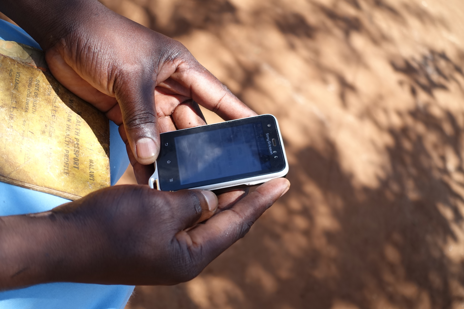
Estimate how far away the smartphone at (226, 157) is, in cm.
63.4
